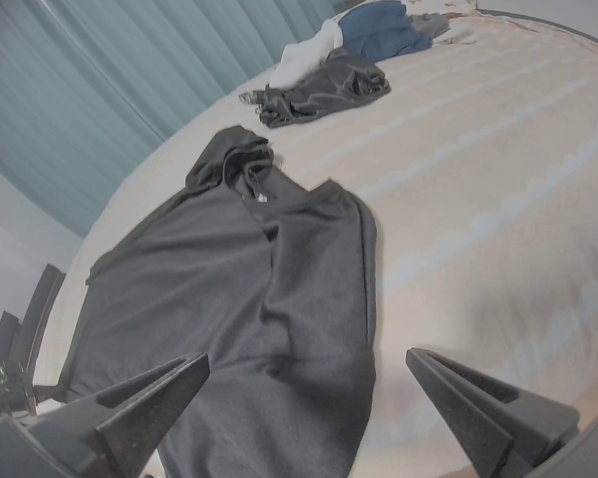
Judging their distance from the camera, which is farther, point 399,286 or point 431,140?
point 431,140

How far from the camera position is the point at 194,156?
1.638ft

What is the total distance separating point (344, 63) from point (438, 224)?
271 mm

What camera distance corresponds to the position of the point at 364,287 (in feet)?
0.403

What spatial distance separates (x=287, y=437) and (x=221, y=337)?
8.3 cm

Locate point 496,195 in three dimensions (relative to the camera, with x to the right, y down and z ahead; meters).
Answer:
(0.136, -0.031, 0.116)

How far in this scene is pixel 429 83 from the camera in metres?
0.234

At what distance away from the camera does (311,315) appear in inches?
4.91

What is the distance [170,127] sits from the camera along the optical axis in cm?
139.8

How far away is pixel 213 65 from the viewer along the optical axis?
1170mm

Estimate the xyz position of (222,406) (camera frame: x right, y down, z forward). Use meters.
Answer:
(-0.050, 0.107, 0.113)

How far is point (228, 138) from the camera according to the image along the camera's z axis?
0.312 meters

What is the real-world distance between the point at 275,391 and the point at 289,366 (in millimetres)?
17

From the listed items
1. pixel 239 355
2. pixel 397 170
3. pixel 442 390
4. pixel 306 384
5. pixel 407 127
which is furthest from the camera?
pixel 407 127

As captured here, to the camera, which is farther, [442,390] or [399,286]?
[399,286]

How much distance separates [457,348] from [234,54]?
5.680 feet

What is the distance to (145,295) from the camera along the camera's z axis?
0.237 meters

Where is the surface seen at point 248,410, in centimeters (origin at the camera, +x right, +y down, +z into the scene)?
(-3.0, 10.1, 10.5)

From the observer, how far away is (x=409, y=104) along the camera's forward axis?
222mm

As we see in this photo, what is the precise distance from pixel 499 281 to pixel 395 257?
6.3 centimetres

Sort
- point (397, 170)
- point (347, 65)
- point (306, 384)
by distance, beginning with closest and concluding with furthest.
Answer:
1. point (306, 384)
2. point (397, 170)
3. point (347, 65)

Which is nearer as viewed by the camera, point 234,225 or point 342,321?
point 342,321

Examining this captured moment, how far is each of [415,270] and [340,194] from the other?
82mm
